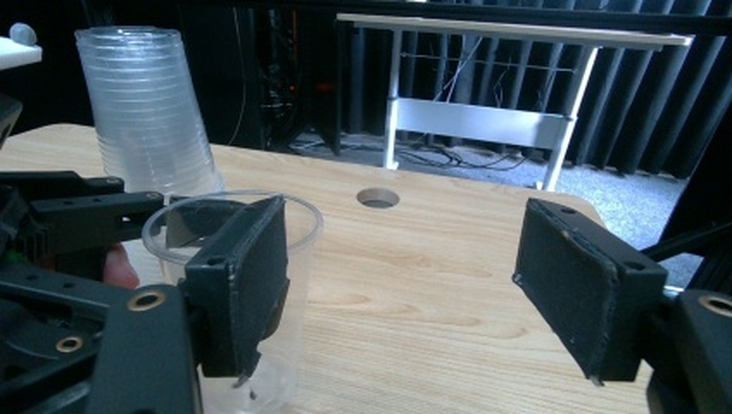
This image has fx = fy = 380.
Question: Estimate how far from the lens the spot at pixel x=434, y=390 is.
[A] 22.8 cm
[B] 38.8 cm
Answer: A

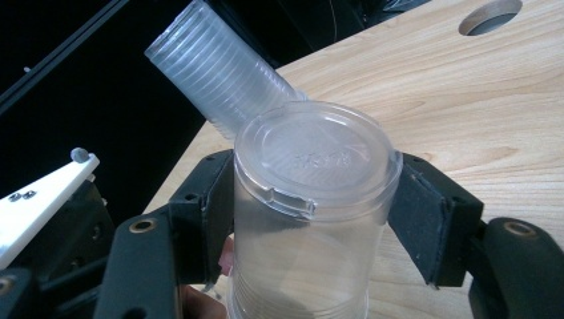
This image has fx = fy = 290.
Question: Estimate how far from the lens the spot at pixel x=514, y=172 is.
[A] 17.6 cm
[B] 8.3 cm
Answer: A

